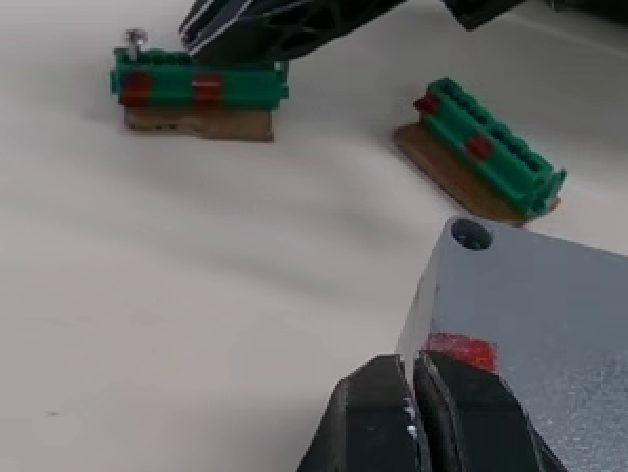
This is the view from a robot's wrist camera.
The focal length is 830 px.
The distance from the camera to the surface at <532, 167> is 213 millimetres.
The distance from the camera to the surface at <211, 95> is 218 millimetres.
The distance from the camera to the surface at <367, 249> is 205 millimetres.
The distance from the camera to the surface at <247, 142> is 222 millimetres.
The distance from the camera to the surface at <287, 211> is 209 millimetres.
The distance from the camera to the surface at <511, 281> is 133 millimetres.
